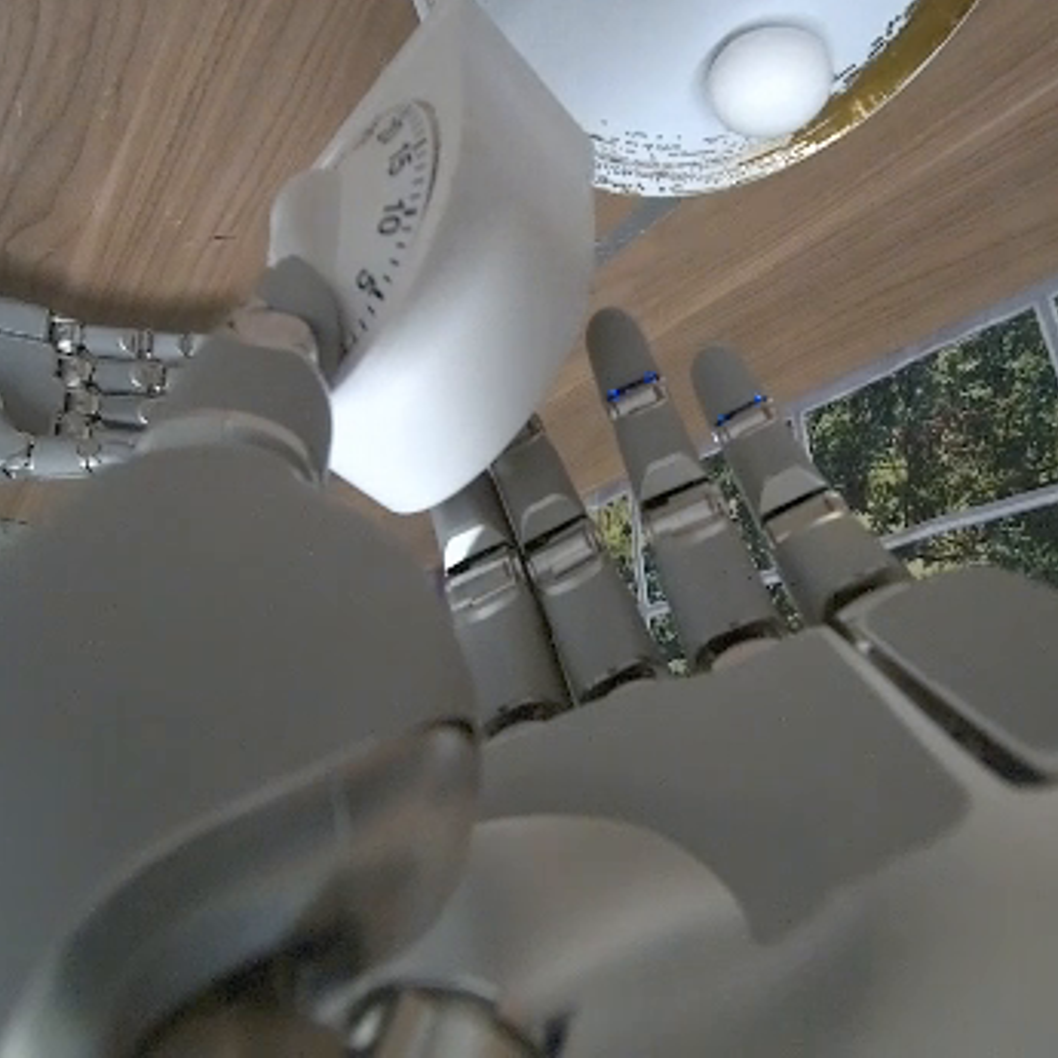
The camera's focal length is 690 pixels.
est. distance the plate @ (866, 62) to the white egg @ (774, 81) (millimeters)	62
the white egg @ (774, 81) est. width (millimeters)	60
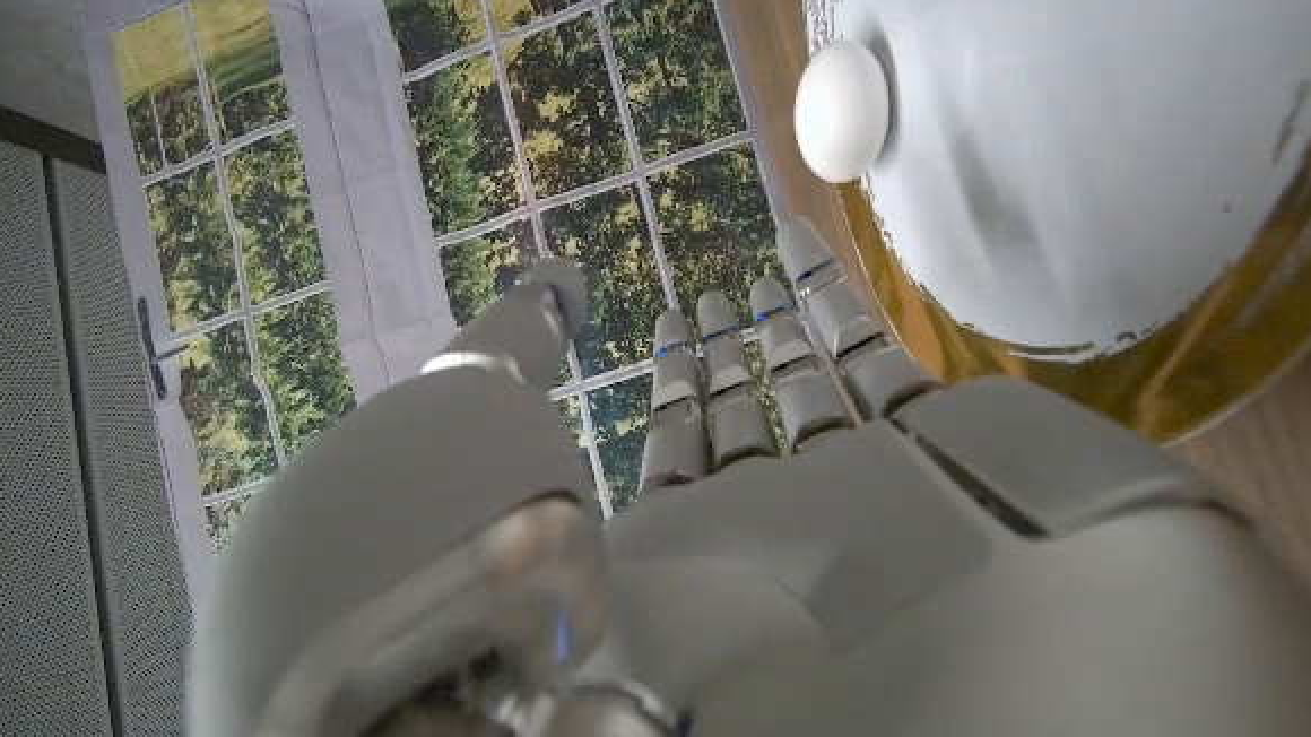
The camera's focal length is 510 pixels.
est. distance the egg @ (841, 109) to the plate @ (1110, 172) (millimeters)	120
the egg @ (841, 109) est. width (millimeters)	42
